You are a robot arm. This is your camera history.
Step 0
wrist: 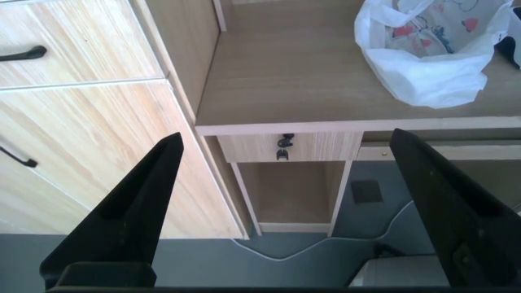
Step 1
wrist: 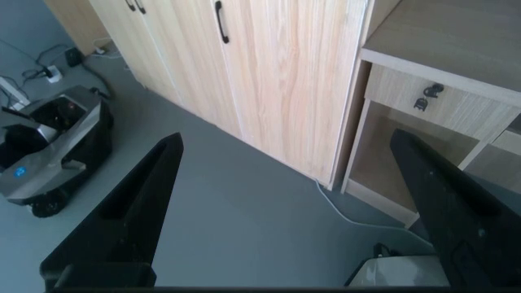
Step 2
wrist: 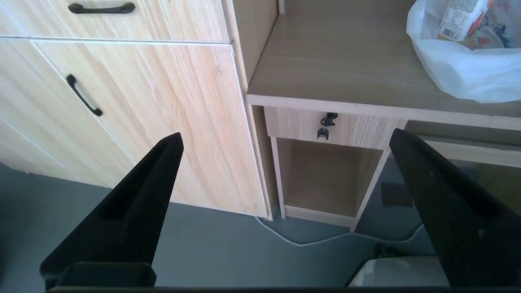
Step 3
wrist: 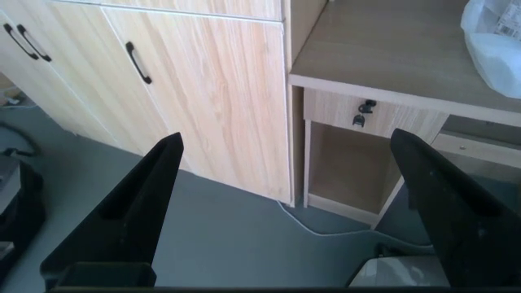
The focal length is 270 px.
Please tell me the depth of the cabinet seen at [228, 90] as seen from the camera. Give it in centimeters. Approximately 55.1 centimetres
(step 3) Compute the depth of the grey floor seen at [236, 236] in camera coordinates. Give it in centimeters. Approximately 91.7 centimetres
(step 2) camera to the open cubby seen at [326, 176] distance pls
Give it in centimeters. Approximately 92.2 centimetres
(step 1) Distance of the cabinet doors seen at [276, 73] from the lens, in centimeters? Approximately 66.0 centimetres
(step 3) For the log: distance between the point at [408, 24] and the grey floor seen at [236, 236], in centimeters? Approximately 77.6 centimetres
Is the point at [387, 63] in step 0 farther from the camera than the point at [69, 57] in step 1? No
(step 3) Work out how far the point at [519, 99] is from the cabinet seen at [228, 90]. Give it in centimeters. Approximately 50.0 centimetres
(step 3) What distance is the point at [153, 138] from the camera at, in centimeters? Approximately 84.2 centimetres
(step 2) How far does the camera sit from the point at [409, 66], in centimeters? Approximately 48.2 centimetres
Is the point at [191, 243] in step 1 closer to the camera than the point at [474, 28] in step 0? No
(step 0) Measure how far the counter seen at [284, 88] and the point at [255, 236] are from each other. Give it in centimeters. Approximately 61.2 centimetres
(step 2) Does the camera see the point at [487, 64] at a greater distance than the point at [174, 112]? No
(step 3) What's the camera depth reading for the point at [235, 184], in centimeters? Approximately 89.0 centimetres
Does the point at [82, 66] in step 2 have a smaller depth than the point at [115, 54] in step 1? Yes
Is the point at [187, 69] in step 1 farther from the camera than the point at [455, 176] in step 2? Yes
